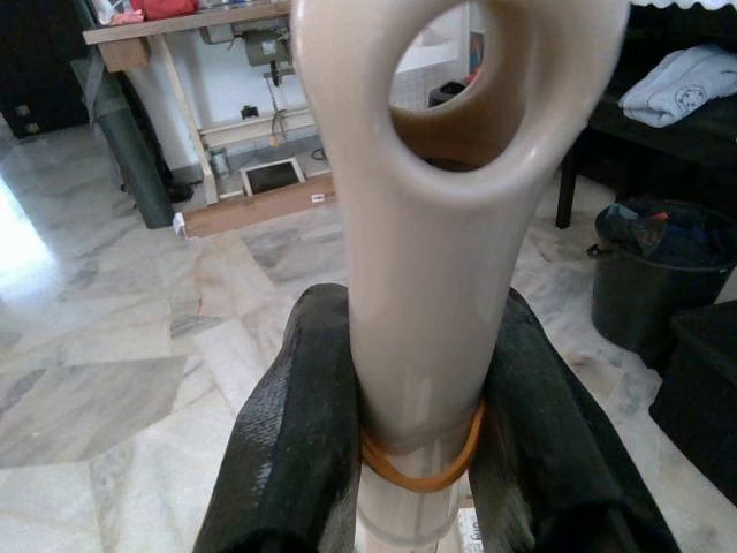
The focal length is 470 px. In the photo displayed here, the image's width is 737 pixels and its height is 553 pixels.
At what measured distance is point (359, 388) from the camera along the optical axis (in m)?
0.069

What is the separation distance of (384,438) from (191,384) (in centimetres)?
121.0

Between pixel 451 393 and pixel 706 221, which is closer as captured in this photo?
pixel 451 393

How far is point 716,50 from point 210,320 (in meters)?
1.435

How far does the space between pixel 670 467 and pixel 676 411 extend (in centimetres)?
10.2

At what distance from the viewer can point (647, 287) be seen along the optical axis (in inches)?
37.38

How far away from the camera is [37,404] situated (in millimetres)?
1170

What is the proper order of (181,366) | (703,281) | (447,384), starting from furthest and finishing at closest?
(181,366)
(703,281)
(447,384)

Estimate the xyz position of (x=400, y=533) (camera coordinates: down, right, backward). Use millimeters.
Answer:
(54, 6, -97)

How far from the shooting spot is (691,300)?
3.095 ft

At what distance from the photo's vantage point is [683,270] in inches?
35.07

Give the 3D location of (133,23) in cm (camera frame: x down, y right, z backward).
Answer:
(-78.2, -75.0, -145.9)

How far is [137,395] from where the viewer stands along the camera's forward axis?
1.154 metres

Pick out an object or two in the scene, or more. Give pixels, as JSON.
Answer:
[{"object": "handle", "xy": [433, 264]}]

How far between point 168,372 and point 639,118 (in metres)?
1.318

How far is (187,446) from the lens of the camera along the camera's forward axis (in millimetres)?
1020

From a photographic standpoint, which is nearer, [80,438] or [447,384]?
[447,384]

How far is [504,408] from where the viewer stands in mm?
65
